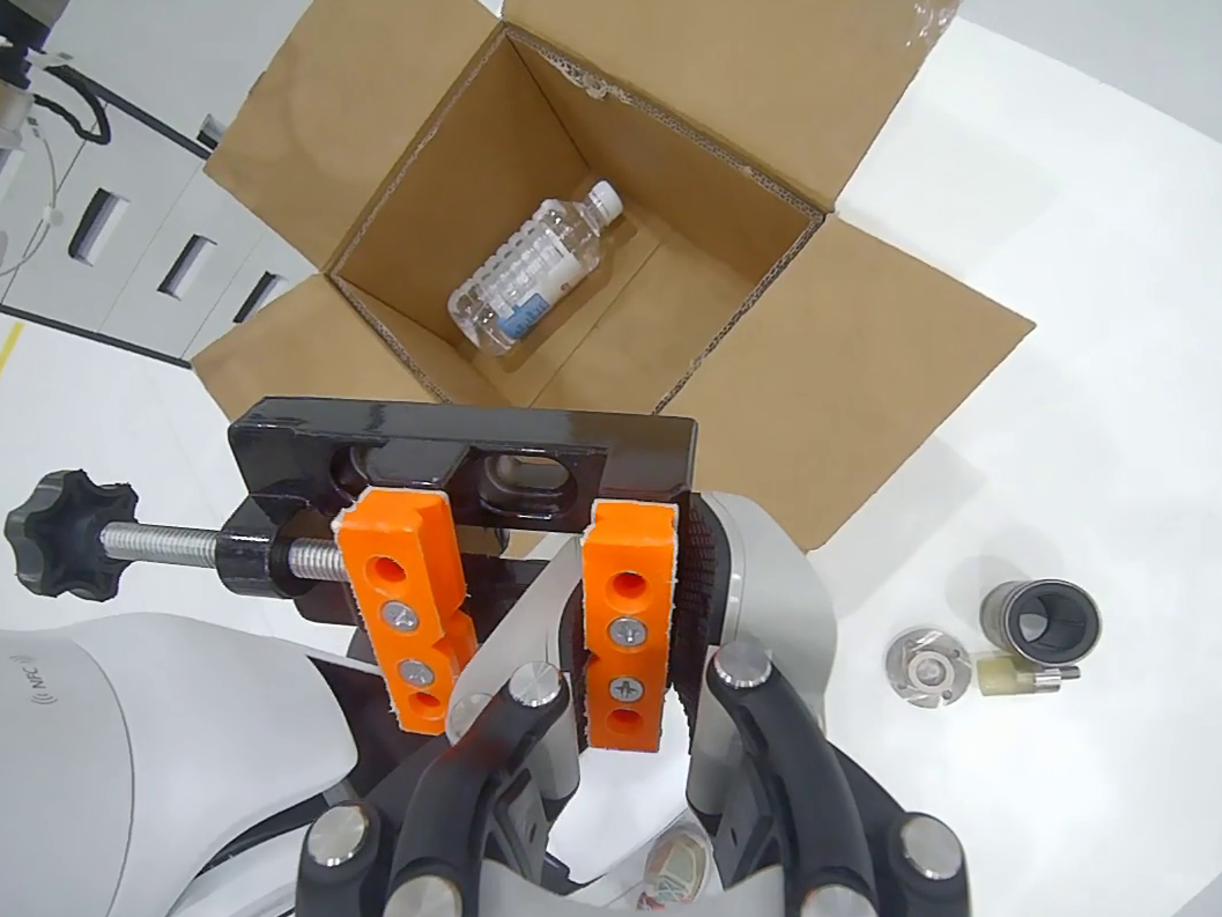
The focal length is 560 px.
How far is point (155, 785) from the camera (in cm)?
31.6
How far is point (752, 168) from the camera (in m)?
0.315
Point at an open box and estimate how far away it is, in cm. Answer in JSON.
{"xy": [857, 355], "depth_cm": 28.1}
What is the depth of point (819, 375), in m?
0.288
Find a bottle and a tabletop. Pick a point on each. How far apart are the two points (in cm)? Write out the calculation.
Bottle: at (538, 263), depth ≈ 50.1 cm
Tabletop: at (1121, 355), depth ≈ 38.0 cm
Offset across the image ≈ 44.8 cm
Depth offset = 50.1 - 38.0 = 12.1 cm
Straight-line distance = √(offset across the image² + depth offset²) = √(44.8² + 12.1²) = 46.4 cm
